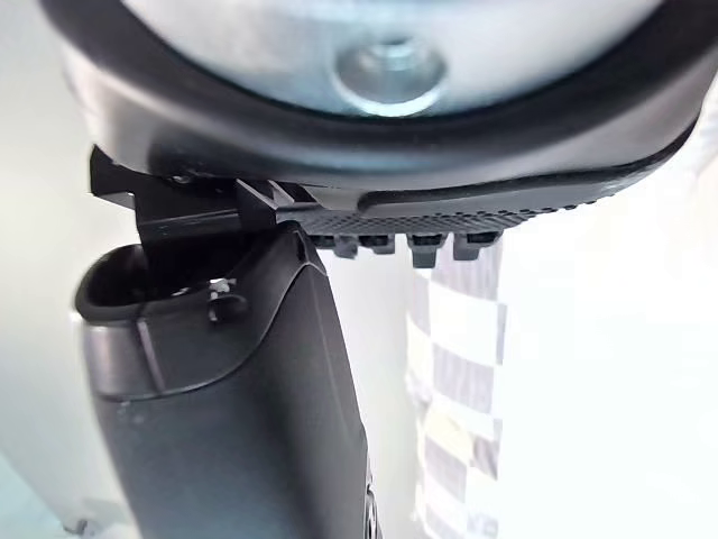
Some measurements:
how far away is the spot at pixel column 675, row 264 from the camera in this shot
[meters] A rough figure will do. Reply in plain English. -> From the lens, the spot at pixel column 675, row 264 is about 0.24m away.
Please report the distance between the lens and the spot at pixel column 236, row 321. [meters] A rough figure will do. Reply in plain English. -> The camera is separated from the spot at pixel column 236, row 321 by 0.05m.
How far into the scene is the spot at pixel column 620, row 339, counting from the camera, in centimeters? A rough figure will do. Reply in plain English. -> The depth of the spot at pixel column 620, row 339 is 29cm.
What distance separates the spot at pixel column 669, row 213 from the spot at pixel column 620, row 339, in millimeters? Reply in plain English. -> A straight line from the spot at pixel column 669, row 213 to the spot at pixel column 620, row 339 would be 115mm long.
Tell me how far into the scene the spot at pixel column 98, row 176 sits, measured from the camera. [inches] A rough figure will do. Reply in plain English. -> Seen from the camera, the spot at pixel column 98, row 176 lies at a depth of 3in.
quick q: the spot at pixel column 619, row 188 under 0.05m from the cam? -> no
